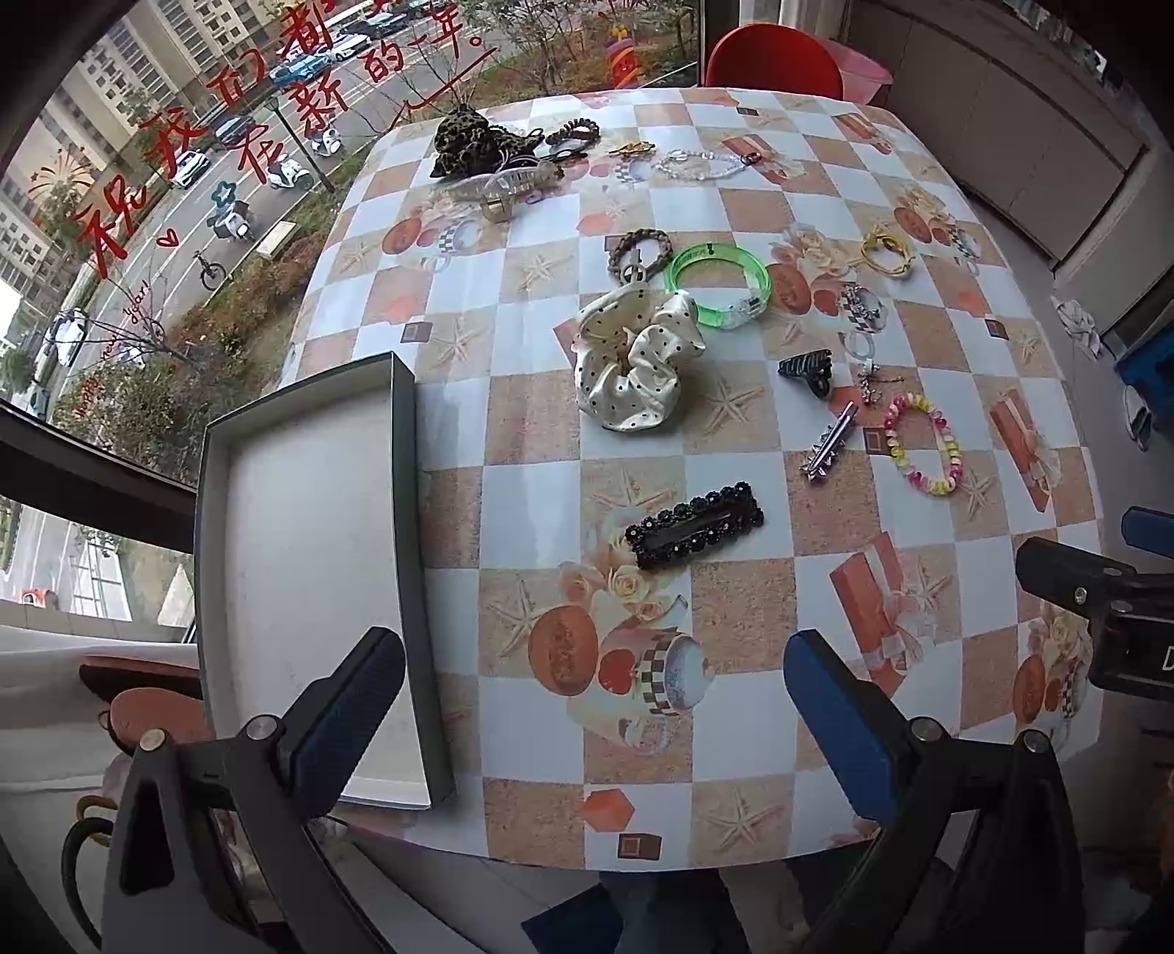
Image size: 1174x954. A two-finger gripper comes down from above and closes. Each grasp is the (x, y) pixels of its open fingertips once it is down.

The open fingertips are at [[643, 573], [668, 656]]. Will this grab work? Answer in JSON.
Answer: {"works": false, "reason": "misses"}

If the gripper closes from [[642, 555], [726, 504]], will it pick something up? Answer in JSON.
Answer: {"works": false, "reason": "slips"}

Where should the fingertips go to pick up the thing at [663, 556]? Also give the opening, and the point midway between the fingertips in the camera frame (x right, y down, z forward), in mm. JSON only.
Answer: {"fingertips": [[671, 489], [704, 568]], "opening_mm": 51, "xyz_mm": [57, 16, 266]}

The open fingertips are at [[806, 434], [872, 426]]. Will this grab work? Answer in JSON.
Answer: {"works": false, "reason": "slips"}

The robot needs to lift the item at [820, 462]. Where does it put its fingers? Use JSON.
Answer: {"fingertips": [[809, 407], [870, 454]]}

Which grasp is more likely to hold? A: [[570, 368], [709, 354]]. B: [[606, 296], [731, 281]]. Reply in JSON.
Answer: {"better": "A", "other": "slips"}

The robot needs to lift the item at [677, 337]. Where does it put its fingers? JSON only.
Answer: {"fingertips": [[572, 370], [710, 364]]}

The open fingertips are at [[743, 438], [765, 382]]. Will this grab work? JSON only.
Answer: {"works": false, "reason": "misses"}

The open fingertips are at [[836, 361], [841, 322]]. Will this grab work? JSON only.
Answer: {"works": false, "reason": "misses"}

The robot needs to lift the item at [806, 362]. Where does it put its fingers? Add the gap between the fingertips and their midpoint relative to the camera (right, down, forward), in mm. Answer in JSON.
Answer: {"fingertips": [[799, 405], [820, 344]], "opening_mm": 56, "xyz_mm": [148, -87, 274]}

